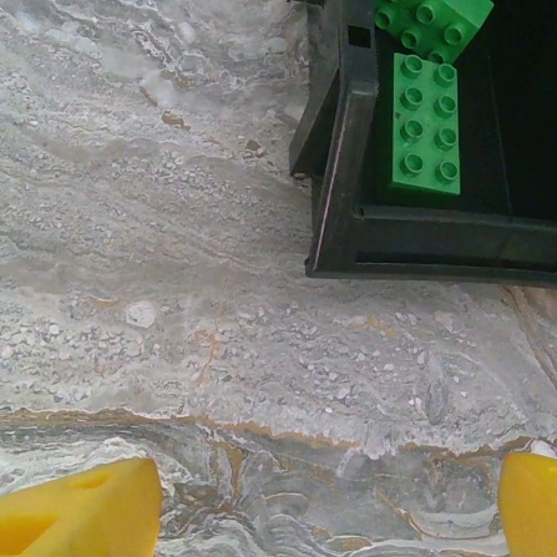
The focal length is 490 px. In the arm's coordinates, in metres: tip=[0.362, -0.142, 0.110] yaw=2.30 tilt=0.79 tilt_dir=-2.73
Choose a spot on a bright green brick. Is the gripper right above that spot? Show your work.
Bright green brick: pixel (426, 156)
Going straight down, the gripper lands at: (252, 466)
Gap right in the picture ≈ 0.065 m
Gap up in the picture ≈ 0.125 m
Picture right, in the arm's axes = (cos(yaw), sin(yaw)) = (cos(2.30), sin(2.30)) = (-0.666, 0.746)
Picture up, in the arm's axes = (-sin(yaw), cos(yaw)) = (-0.746, -0.666)
Move = gap right × picture right + gap up × picture up = 0.065 × (-0.666, 0.746) + 0.125 × (-0.746, -0.666) = (-0.137, -0.035) m
Target = tip + move = (0.362, -0.142) + (-0.137, -0.035) = (0.225, -0.177) m
Distance to move = √((-0.137)² + (-0.035)²) = 0.141 m
Lined up (within 0.02 m)? 0.141 ≥ 0.02, so no
